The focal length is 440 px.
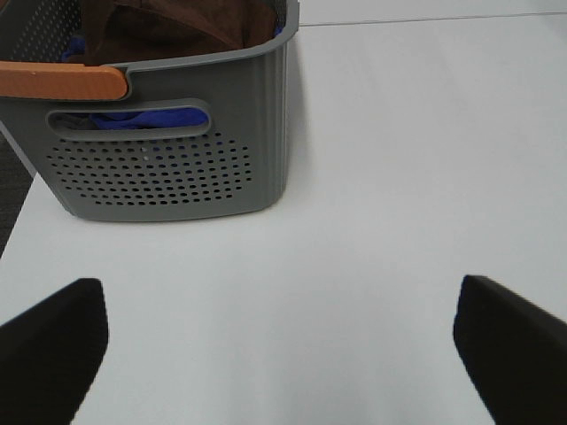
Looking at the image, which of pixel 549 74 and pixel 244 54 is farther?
pixel 549 74

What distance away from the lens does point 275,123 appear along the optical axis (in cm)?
36.4

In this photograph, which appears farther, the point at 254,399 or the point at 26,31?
the point at 26,31

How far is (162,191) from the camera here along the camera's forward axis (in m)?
0.401

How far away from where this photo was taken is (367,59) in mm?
627

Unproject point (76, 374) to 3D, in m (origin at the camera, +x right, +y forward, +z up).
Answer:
(-0.048, 0.104, -0.043)

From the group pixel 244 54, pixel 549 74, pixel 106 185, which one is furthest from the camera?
pixel 549 74

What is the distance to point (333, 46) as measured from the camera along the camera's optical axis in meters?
0.652

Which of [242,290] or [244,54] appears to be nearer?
[244,54]

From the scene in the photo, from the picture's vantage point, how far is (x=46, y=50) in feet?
1.514

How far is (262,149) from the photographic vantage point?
0.378 metres

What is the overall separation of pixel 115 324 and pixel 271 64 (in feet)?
0.835

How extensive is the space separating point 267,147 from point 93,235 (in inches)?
8.03

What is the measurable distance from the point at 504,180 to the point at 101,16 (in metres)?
0.456

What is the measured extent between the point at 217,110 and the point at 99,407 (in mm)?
243

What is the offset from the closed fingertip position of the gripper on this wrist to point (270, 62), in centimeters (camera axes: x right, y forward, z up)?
(-0.8, 18.9, 12.4)

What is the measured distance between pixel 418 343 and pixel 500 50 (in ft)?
1.536

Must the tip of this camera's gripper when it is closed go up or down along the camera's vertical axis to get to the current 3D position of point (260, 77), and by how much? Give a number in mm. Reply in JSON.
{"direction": "up", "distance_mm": 116}

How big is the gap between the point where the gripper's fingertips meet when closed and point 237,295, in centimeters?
28.0

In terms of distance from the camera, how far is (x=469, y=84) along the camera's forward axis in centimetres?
58.0

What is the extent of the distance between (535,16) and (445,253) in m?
0.490

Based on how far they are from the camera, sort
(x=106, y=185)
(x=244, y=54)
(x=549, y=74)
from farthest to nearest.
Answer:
(x=549, y=74) > (x=106, y=185) > (x=244, y=54)

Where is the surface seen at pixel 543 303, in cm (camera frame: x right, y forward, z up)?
(22.3, 37.7, -9.4)

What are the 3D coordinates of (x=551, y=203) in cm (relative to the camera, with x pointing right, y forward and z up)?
(27.3, 44.7, -1.0)

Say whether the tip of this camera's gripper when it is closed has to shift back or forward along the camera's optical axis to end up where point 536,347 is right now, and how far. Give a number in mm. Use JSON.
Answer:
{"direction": "back", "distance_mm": 32}

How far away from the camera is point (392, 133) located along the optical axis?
20.64 inches

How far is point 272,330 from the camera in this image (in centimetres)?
36.9
